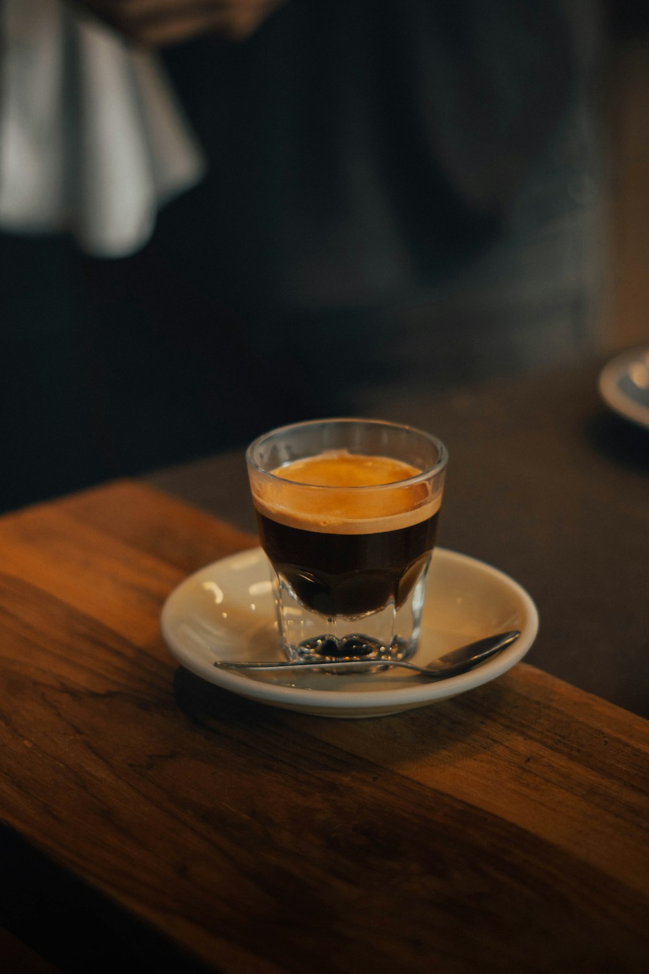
<question>Which thing is bigger actually, the white saucer at 251,633 or the metal teaspoon?</question>
<answer>white saucer</answer>
<question>I want to know how far the white saucer at 251,633 is from the camera. Measure in inches. Just the number.</question>
<answer>21.2</answer>
<question>How much jaw opening does the glass cup require in inches? Just the number.</question>
<answer>2.6</answer>
